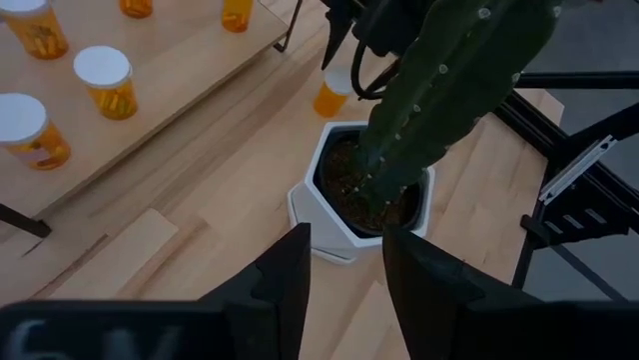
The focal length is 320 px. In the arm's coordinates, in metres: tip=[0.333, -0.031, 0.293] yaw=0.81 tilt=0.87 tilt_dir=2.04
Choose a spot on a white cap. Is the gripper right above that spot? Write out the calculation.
White cap: pixel (101, 63)
Where the gripper would land: (235, 310)
Error right in the image ≈ -0.161 m
Error up in the image ≈ 0.201 m
Image right, in the arm's axes = (cos(yaw), sin(yaw)) = (cos(0.81), sin(0.81)) = (0.689, 0.724)
Image up, in the arm's axes = (-sin(yaw), cos(yaw)) = (-0.724, 0.689)
Move = error right * image right + error up * image up = -0.161 * (0.689, 0.724) + 0.201 * (-0.724, 0.689) = (-0.256, 0.022) m
Goal = tip + move = (0.333, -0.031) + (-0.256, 0.022) = (0.077, -0.009) m
Length of the move = sqrt((-0.256)^2 + 0.022^2) = 0.257 m
Lined up (within 0.02 m)? 0.257 >= 0.02, so no
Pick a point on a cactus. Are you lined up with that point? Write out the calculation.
Cactus: pixel (482, 38)
Where the gripper would land: (235, 310)
Error right in the image ≈ 0.068 m
Error up in the image ≈ 0.103 m
Image right, in the arm's axes = (cos(yaw), sin(yaw)) = (cos(0.81), sin(0.81)) = (0.689, 0.724)
Image up, in the arm's axes = (-sin(yaw), cos(yaw)) = (-0.724, 0.689)
Move = error right * image right + error up * image up = 0.068 * (0.689, 0.724) + 0.103 * (-0.724, 0.689) = (-0.028, 0.120) m
Goal = tip + move = (0.333, -0.031) + (-0.028, 0.120) = (0.305, 0.089) m
Length of the move = sqrt((-0.028)^2 + 0.120^2) = 0.123 m
Lined up (within 0.02 m)? 0.123 >= 0.02, so no
